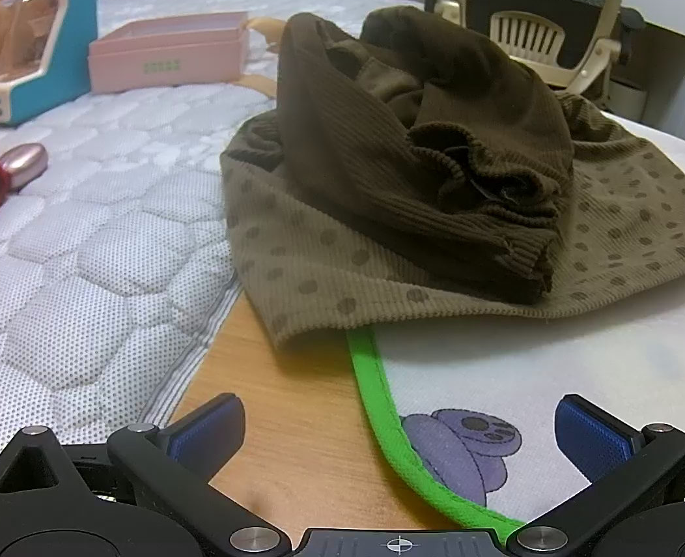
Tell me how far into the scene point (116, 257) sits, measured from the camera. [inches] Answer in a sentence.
The distance from the camera to point (116, 257) is 10.8 inches.
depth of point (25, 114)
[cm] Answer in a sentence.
In camera coordinates, point (25, 114) has a depth of 46.4 centimetres.
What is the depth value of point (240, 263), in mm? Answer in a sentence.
Point (240, 263) has a depth from the camera of 266 millimetres.
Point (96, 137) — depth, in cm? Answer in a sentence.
Seen from the camera, point (96, 137) lies at a depth of 42.5 centimetres.
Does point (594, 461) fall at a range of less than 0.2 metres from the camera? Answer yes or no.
Yes
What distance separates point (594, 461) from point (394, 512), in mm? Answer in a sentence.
Between point (594, 461) and point (394, 512), the distance is 85 millimetres.
